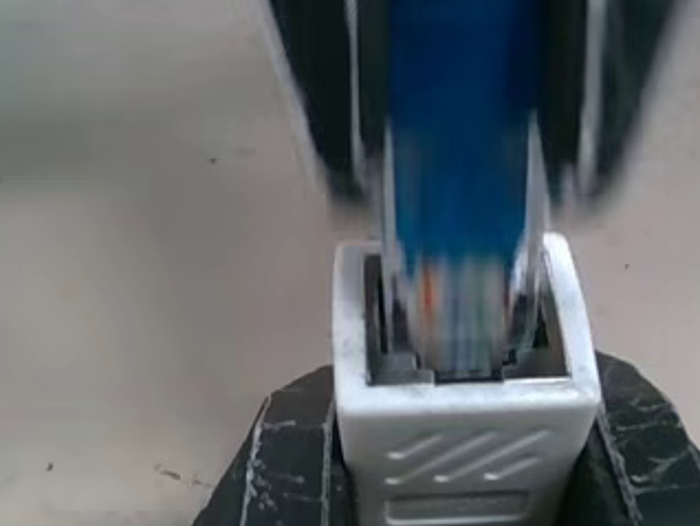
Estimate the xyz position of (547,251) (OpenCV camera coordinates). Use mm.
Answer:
(17, -1, 77)

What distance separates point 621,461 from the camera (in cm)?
7.0

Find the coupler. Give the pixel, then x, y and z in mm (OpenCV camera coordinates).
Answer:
(474, 458), at (10, 16, 71)

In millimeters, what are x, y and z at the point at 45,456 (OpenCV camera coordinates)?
(-34, 22, 97)

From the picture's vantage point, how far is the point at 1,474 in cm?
9.6

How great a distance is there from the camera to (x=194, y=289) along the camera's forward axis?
110 mm

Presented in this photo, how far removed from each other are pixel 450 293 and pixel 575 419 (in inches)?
0.57

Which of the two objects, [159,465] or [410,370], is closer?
[410,370]

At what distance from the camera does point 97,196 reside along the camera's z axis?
0.401 feet

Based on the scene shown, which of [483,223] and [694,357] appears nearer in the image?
[483,223]

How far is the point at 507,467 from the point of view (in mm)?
72

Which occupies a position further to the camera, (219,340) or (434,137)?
(219,340)

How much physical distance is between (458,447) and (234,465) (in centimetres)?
1.9

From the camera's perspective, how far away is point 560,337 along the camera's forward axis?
7.1cm

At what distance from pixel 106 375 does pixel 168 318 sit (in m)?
0.01

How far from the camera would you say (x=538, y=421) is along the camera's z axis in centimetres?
6.8

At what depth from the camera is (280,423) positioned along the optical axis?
7.6cm
